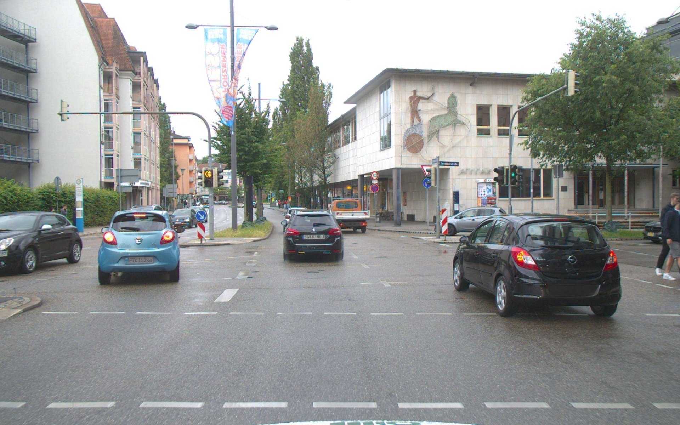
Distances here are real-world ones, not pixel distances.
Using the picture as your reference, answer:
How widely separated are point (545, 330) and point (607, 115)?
22.0m

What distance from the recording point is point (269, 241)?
2672 centimetres

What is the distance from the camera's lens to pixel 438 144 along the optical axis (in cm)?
3928

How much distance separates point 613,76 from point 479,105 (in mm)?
14933

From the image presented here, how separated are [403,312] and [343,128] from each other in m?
52.8

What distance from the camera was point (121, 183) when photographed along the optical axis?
52.0 metres

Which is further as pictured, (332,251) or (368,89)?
(368,89)

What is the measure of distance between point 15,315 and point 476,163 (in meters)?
34.8

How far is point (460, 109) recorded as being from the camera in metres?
39.7

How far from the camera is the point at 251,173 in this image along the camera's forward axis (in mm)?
39208

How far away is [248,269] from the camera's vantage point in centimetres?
1505

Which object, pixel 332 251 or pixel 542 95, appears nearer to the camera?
pixel 332 251

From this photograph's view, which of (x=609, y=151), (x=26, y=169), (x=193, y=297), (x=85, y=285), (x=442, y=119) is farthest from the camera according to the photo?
(x=26, y=169)

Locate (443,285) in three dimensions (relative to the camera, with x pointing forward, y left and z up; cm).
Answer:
(1152, -198, -148)

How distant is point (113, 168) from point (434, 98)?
4036 cm

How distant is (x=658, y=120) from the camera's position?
24.6 m

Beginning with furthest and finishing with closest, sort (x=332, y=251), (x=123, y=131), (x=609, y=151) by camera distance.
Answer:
(x=123, y=131) > (x=609, y=151) > (x=332, y=251)

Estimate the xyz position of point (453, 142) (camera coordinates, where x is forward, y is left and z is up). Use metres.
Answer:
(39.52, -7.45, 4.39)

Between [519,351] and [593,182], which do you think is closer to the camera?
[519,351]

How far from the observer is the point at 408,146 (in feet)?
127

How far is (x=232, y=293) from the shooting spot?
10.8 metres

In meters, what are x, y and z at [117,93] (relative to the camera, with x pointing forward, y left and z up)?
(62.47, 24.93, 12.01)

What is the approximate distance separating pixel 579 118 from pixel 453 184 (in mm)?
15012
